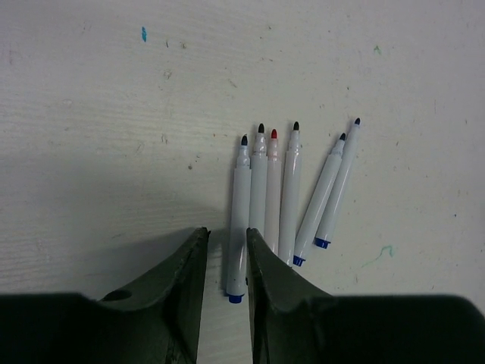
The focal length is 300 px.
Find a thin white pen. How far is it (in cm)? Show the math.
Pixel: (241, 187)
Endpoints: (235, 303), (242, 137)
Span in pixels = √((242 - 235)² + (303 - 137)²) = 166 px
Real span ≈ 8.9 cm
Distance = focal length · real span / span in pixels = 300 · 8.9 / 166 = 16.1 cm
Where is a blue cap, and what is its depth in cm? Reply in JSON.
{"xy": [320, 243], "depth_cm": 18.5}
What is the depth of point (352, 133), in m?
0.192
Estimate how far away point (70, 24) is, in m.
0.119
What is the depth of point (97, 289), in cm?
13.0
